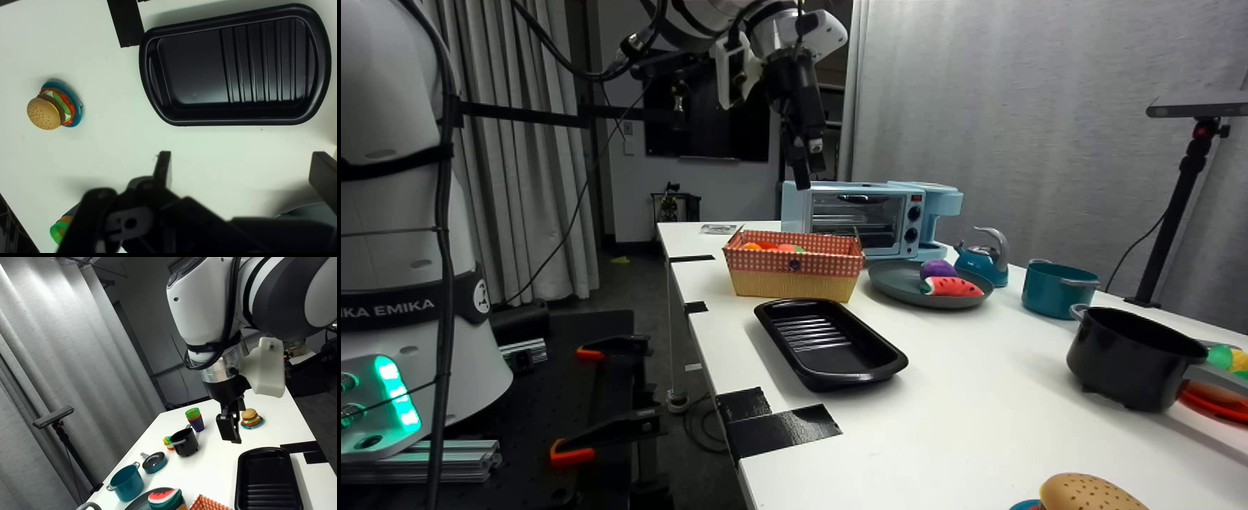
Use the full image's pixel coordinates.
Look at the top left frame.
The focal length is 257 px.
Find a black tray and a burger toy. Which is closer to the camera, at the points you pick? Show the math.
Black tray: at (192, 74), depth ≈ 39.4 cm
Burger toy: at (47, 112), depth ≈ 47.5 cm
Depths: 39.4 < 47.5
Answer: black tray
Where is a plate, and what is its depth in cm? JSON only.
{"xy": [310, 212], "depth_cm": 43.3}
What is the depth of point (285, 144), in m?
0.40
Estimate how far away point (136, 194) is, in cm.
11.1
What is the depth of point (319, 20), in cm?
28.5
